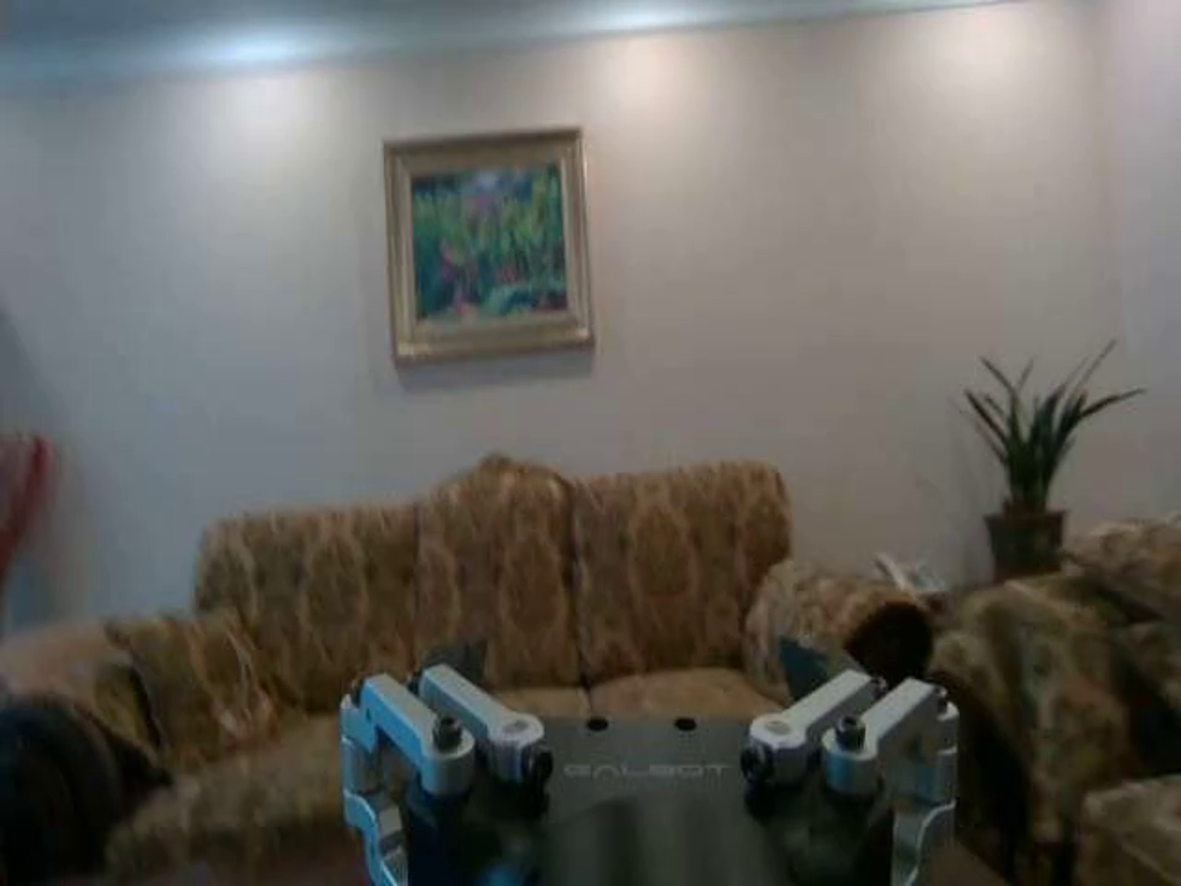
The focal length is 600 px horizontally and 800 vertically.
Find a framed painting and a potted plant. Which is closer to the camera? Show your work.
Framed painting: at (489, 244), depth ≈ 235.2 cm
Potted plant: at (1037, 453), depth ≈ 211.2 cm
Depths: 211.2 < 235.2
Answer: potted plant
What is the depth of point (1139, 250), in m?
2.320
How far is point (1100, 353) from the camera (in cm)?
240.4
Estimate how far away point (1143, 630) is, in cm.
110.2
